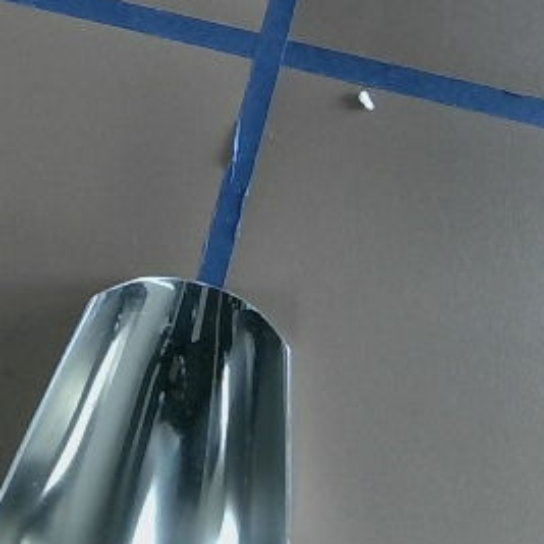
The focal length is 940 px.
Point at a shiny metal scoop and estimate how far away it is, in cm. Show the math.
Pixel: (135, 534)
Opposite edges: (9, 472), (286, 472)
Span in the image = 286 − 9 = 277 px
True span ≈ 9.2 cm
Distance from the camera = focal length × true span / span in the image = 940 × 9.2 / 277 = 31.2 cm
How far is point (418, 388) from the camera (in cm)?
33.2
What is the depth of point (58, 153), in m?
0.348
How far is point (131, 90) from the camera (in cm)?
34.8
